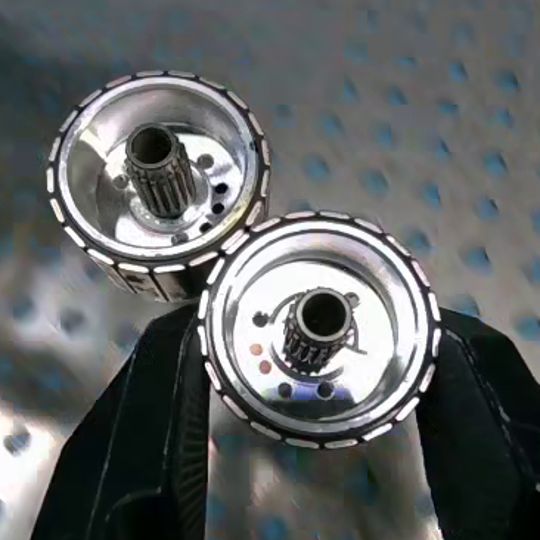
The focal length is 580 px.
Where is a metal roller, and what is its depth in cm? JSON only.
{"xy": [158, 170], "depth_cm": 9.1}
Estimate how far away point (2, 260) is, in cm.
15.2
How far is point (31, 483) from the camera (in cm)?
12.9
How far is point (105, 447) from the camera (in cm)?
6.5
